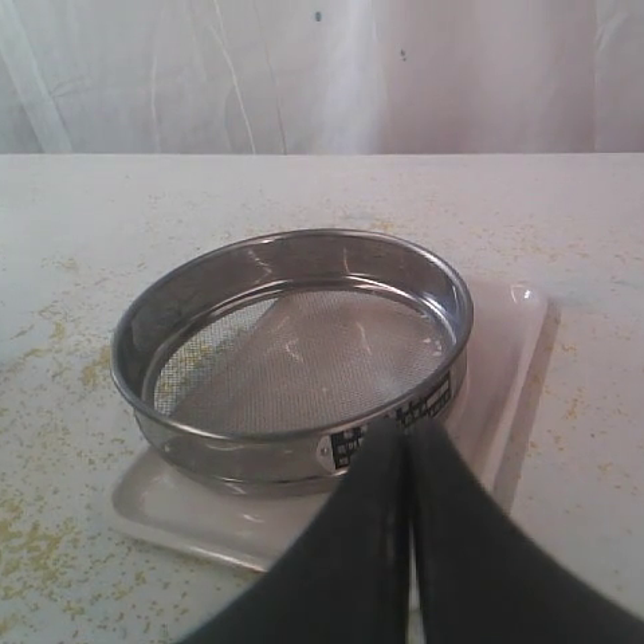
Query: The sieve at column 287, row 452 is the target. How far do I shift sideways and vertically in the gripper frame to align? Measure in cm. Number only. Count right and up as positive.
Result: [-4.8, -10.3]
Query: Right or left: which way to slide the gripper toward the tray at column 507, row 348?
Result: right
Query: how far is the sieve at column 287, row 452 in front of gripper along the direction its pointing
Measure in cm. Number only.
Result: 16.3
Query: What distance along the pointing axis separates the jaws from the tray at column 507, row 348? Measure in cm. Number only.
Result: 28.6
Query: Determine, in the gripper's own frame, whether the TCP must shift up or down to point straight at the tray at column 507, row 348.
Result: down
